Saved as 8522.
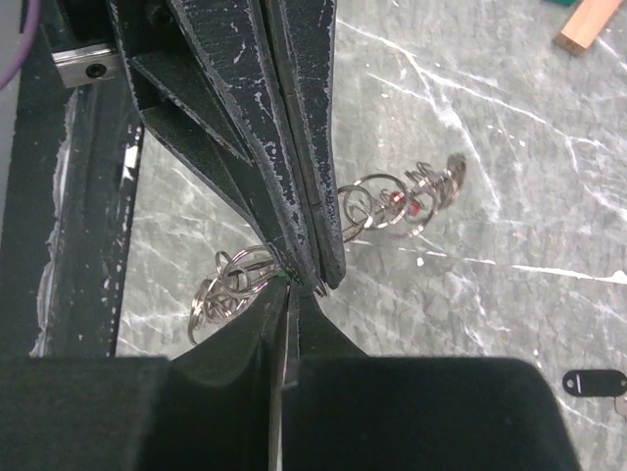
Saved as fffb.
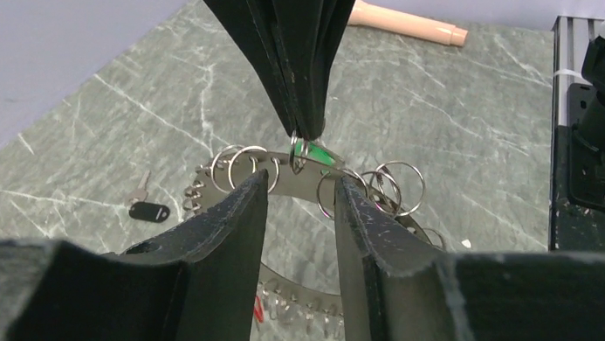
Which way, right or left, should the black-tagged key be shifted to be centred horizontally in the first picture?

Left

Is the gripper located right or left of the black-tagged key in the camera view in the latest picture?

Right

